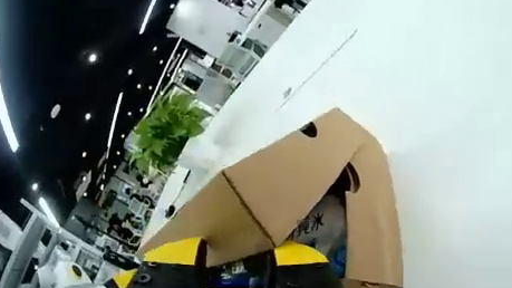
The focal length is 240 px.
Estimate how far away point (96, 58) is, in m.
3.284
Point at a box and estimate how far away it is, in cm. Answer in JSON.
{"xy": [253, 203], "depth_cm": 9.9}
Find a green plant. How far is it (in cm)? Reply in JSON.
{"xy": [174, 120], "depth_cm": 84.8}
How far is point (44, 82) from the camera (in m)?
2.296
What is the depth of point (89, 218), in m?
2.382
